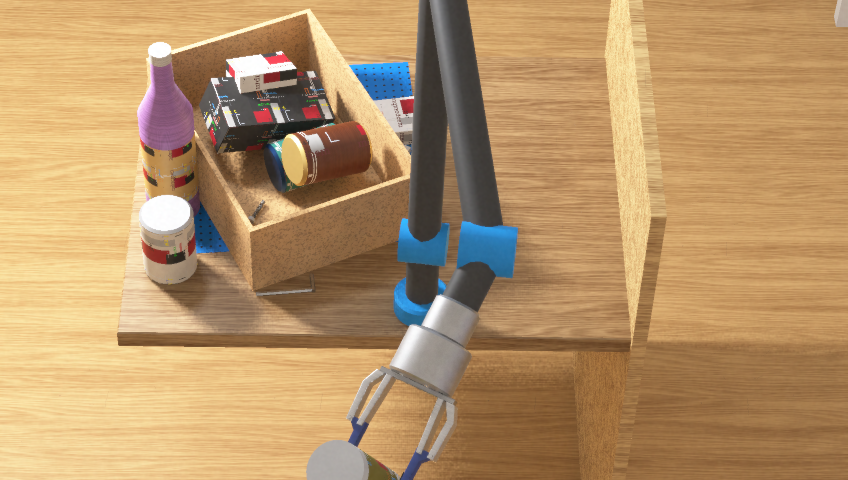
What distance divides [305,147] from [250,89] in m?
0.169

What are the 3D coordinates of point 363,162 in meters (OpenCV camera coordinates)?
(-0.085, -0.109, 2.997)

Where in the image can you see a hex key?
(291, 290)

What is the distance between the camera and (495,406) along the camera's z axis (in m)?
3.703

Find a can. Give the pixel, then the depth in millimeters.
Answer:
(168, 239), 2887 millimeters

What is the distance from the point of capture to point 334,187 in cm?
309.0

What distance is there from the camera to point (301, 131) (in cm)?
310.0

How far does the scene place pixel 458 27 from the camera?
249.1 cm

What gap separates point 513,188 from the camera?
3103 mm

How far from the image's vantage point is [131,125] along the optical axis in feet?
13.622

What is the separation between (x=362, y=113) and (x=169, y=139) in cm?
31.4

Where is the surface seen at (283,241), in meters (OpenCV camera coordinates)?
(-0.192, 0.002, 2.913)

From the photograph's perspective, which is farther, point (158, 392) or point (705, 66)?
point (705, 66)

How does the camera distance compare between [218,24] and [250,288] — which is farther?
[218,24]

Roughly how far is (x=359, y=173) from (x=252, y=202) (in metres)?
0.165

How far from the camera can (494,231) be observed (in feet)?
7.809

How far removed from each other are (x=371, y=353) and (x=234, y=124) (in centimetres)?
85.3

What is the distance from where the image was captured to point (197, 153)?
2994 mm

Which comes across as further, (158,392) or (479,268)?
(158,392)
